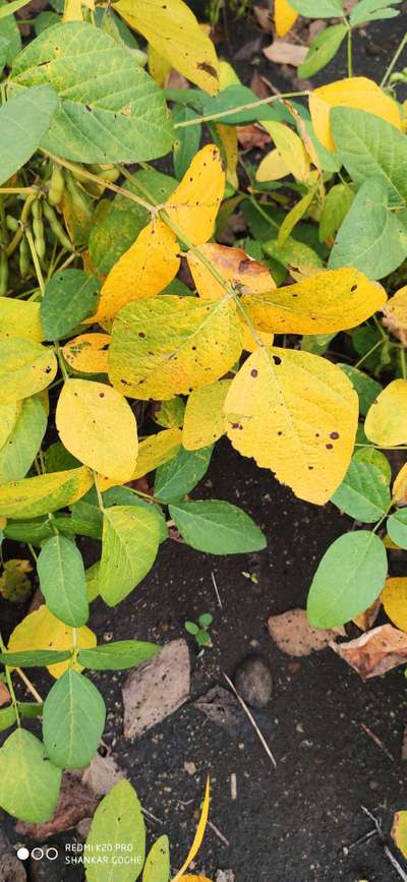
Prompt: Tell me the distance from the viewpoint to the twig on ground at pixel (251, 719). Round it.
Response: Close to 81 centimeters.

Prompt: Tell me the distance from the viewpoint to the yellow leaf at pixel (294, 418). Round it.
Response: Close to 54 centimeters.

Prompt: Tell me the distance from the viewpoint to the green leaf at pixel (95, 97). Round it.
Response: Close to 54 centimeters.

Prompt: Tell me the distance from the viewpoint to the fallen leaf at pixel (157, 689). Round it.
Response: Close to 81 centimeters.

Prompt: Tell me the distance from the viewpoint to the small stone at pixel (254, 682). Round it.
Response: Close to 81 centimeters.

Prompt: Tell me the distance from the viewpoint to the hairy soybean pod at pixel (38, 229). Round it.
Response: Close to 66 centimeters.

